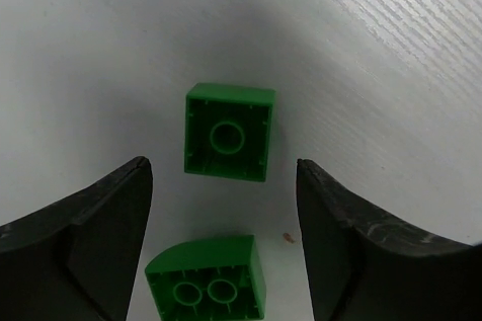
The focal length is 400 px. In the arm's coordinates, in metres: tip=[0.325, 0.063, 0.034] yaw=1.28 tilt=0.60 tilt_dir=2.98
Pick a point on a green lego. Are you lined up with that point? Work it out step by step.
Green lego: pixel (205, 281)
Where the gripper would land if it went straight down: (222, 166)
Error right in the image ≈ -0.010 m
Error up in the image ≈ -0.058 m
Image right, in the arm's axes = (cos(yaw), sin(yaw)) = (cos(1.28), sin(1.28)) = (0.287, 0.958)
Image up, in the arm's axes = (-sin(yaw), cos(yaw)) = (-0.958, 0.287)
Move = error right * image right + error up * image up = -0.010 * (0.287, 0.958) + (-0.058) * (-0.958, 0.287) = (0.053, -0.026) m
Goal = tip + move = (0.325, 0.063) + (0.053, -0.026) = (0.378, 0.037) m
Distance to move = sqrt(0.053^2 + (-0.026)^2) = 0.059 m
Lined up (within 0.02 m)? 0.059 >= 0.02, so no
